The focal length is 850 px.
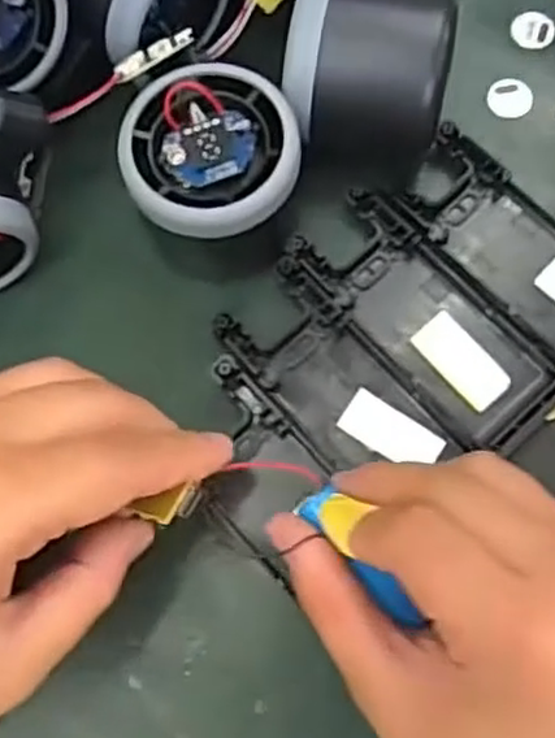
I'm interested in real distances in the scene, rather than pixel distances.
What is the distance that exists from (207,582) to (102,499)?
0.313 ft

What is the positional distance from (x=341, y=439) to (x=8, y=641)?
0.425ft

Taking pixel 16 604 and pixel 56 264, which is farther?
pixel 56 264

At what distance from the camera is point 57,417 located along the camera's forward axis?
0.668 feet

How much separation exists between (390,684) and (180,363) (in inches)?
5.20

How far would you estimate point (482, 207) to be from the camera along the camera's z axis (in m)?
0.313

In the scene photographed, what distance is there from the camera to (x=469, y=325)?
30.0cm

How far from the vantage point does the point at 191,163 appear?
272 millimetres

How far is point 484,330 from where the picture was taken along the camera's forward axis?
299mm

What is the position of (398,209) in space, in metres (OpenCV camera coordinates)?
(0.043, -0.058, 0.305)

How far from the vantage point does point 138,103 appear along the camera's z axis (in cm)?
27.2

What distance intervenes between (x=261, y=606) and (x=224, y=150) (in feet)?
0.492

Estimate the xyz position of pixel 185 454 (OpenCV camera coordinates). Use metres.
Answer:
(-0.025, 0.022, 0.228)

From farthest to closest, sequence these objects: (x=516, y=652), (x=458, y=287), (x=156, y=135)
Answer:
(x=458, y=287) > (x=156, y=135) > (x=516, y=652)

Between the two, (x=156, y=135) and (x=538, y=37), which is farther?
(x=538, y=37)

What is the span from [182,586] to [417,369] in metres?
0.108

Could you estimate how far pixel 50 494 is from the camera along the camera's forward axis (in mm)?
193

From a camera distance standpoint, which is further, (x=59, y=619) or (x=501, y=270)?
(x=501, y=270)

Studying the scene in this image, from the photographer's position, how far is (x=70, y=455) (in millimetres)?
200

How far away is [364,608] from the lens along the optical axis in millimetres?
237

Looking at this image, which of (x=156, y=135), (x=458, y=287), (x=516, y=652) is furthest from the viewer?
(x=458, y=287)

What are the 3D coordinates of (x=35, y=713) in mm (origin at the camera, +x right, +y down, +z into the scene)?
(-77, 110, 278)
